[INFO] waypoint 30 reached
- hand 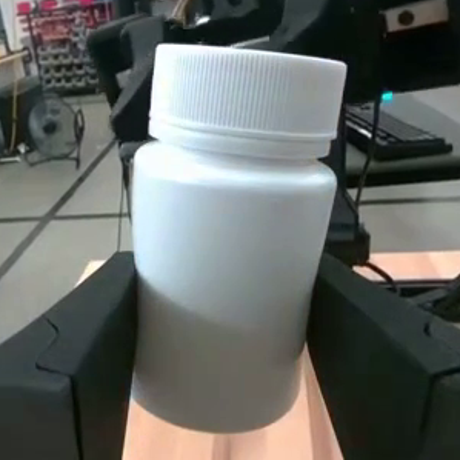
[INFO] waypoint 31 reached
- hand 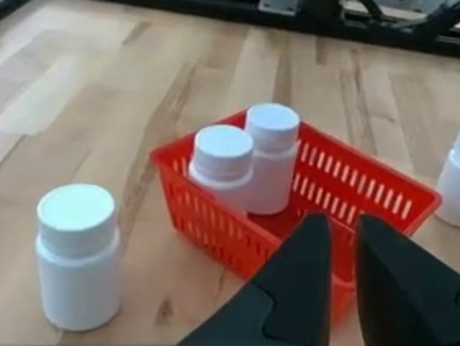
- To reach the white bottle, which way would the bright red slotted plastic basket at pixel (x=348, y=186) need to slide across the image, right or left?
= left
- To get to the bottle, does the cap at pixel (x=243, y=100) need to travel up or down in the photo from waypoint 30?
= down
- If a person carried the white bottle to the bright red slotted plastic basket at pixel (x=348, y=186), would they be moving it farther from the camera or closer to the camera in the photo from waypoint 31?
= farther
